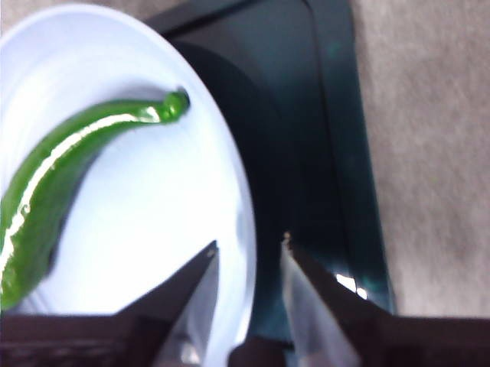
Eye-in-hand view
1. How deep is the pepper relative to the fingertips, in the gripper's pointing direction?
Roughly 51 millimeters.
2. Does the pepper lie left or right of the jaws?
Left.
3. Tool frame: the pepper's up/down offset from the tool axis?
Up: 4 millimeters.
